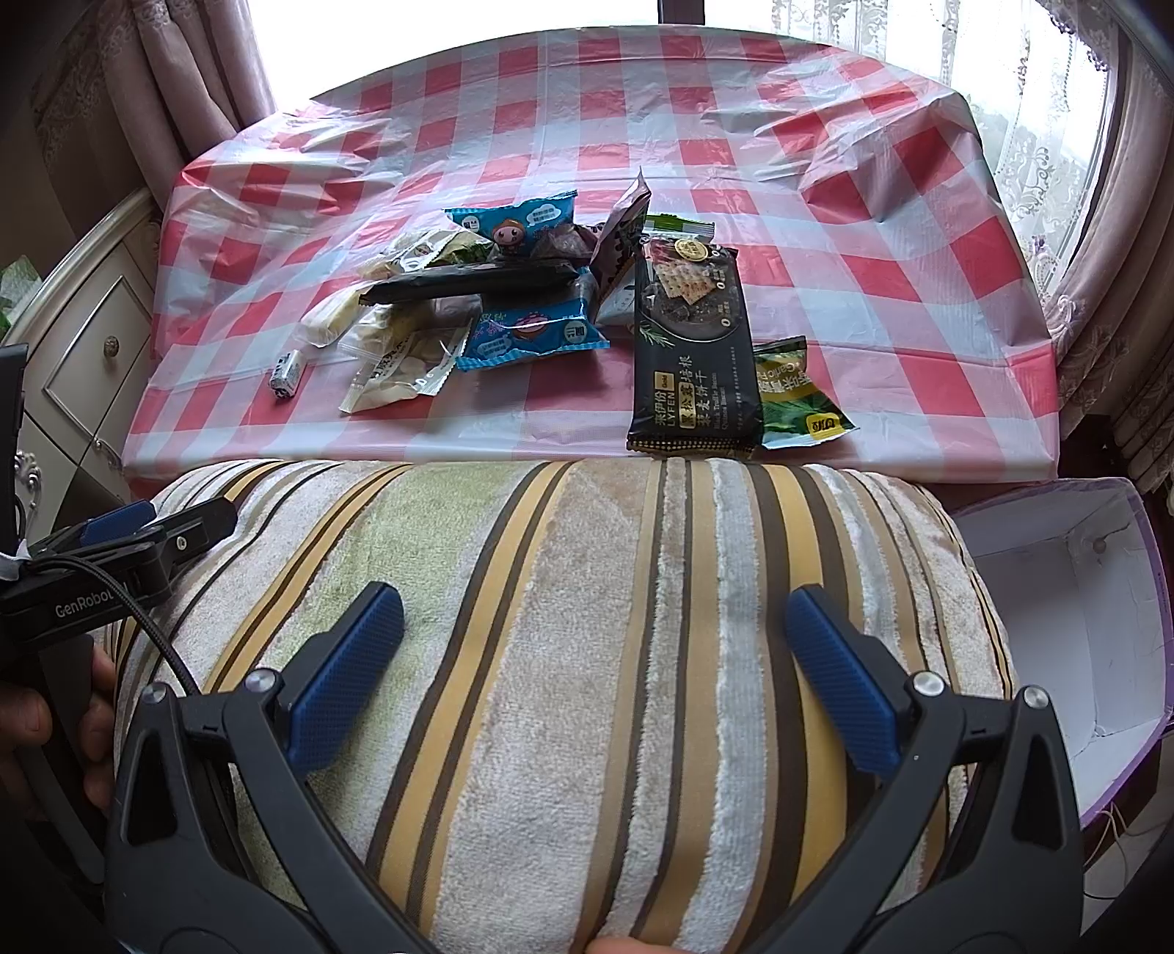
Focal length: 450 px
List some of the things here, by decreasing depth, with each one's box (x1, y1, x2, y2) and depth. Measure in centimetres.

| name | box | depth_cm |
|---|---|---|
| checkered plastic tablecloth | [125, 27, 1058, 481] | 31.2 |
| green snack bag | [643, 213, 715, 243] | 27.4 |
| clear plastic snack package | [340, 325, 469, 414] | 24.6 |
| blue snack package | [445, 190, 577, 255] | 23.3 |
| blue snack package | [456, 267, 610, 371] | 23.0 |
| green snack bag | [754, 336, 856, 449] | 20.0 |
| black cracker package | [628, 236, 763, 457] | 19.7 |
| striped cushion | [156, 458, 1014, 954] | 8.6 |

